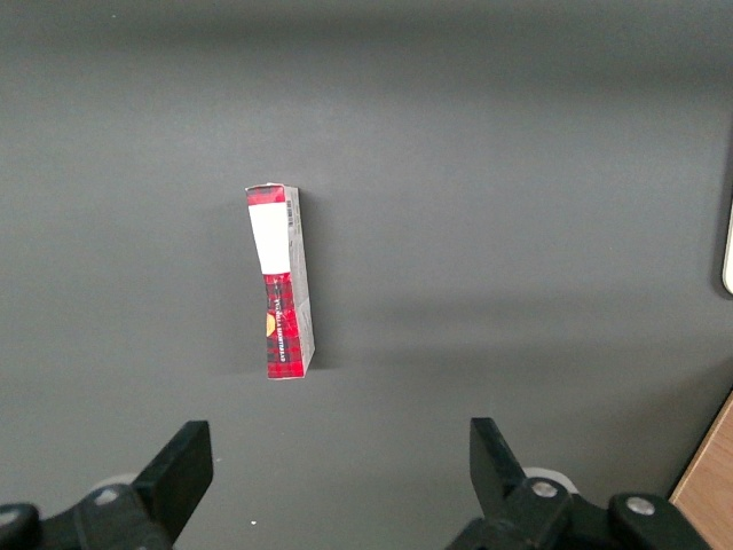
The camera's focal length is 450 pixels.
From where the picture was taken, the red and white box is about 43.0 centimeters away.
